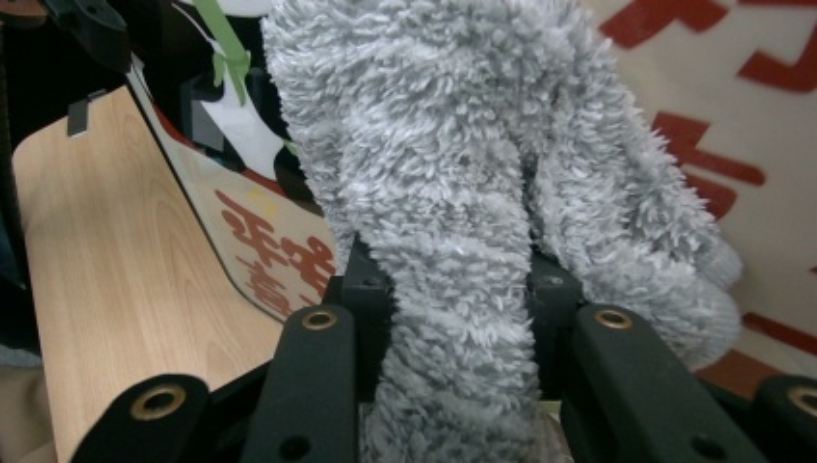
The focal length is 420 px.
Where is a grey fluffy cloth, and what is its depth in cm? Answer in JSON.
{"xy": [474, 139], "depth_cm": 7.7}
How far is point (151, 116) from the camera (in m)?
0.194
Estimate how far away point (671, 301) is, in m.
0.081
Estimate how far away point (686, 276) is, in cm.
8.0
